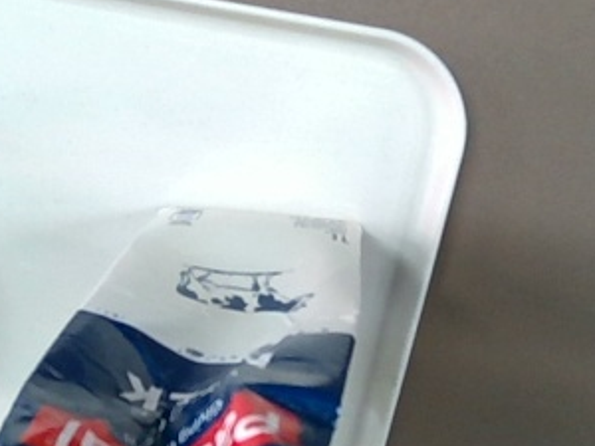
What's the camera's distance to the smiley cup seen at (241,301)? smiley cup not found
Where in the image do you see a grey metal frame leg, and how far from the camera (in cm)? no grey metal frame leg in this image
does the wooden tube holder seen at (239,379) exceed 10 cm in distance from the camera no wooden tube holder in this image
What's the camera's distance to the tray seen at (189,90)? 27.5 cm
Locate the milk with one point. (189,409)
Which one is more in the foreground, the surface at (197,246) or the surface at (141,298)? the surface at (141,298)
